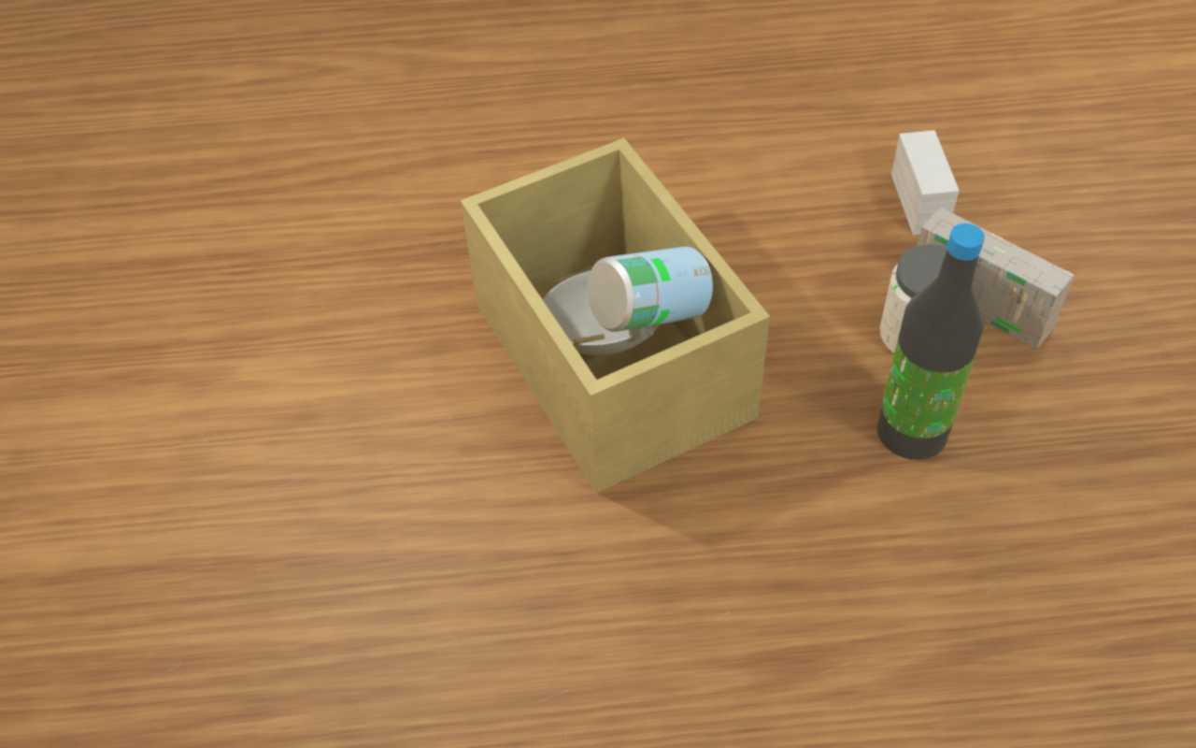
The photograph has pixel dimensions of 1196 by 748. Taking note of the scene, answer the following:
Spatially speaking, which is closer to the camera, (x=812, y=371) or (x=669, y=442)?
(x=669, y=442)

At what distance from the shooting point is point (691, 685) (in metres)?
1.22

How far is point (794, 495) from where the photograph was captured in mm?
1344

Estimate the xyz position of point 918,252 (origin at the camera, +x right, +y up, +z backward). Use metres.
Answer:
(0.347, 0.131, -1.399)

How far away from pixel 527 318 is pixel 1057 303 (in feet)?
1.90

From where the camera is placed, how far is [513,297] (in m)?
1.34

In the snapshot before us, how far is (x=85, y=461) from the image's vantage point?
4.578 ft

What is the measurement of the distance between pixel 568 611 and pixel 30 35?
1225mm

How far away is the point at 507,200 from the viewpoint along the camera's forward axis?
1400 millimetres

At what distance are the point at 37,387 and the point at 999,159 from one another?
1.20 meters

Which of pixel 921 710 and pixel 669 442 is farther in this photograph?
pixel 669 442

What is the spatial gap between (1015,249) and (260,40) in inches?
42.65

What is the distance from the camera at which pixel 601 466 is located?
1319 mm

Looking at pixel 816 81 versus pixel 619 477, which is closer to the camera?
pixel 619 477

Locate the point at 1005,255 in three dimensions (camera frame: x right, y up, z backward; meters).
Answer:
(0.449, 0.130, -1.420)

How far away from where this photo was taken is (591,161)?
4.658 ft

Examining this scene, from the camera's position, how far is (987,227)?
1572 millimetres

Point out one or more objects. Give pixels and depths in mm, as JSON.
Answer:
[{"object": "block", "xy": [922, 178], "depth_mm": 1531}, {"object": "can", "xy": [649, 288], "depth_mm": 1257}]
